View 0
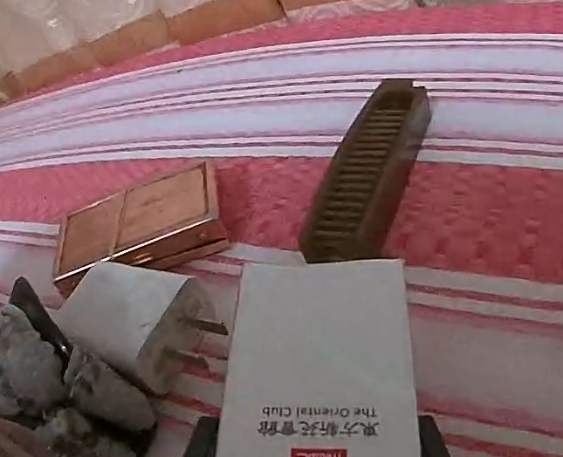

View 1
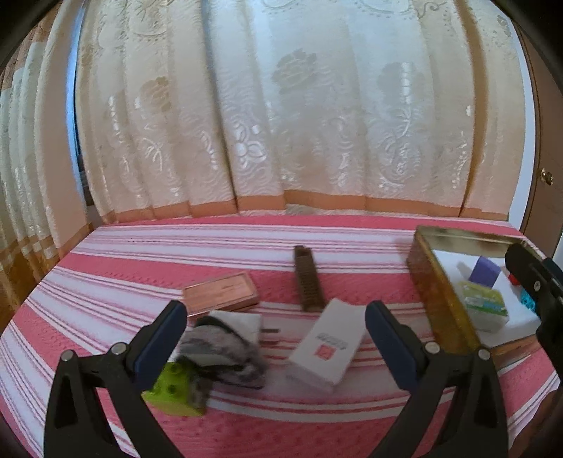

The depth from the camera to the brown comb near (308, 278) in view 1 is 0.228 meters.
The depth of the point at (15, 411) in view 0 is 0.124 meters.
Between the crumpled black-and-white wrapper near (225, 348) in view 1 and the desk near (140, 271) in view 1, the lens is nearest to the crumpled black-and-white wrapper.
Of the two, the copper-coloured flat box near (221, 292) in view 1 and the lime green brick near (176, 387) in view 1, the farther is the copper-coloured flat box.
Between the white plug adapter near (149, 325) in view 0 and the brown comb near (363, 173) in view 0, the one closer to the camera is the white plug adapter.
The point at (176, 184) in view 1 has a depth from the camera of 0.383 meters.
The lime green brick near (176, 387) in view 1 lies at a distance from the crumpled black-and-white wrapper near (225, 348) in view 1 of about 0.045 meters.
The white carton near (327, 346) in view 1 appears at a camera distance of 0.143 meters.
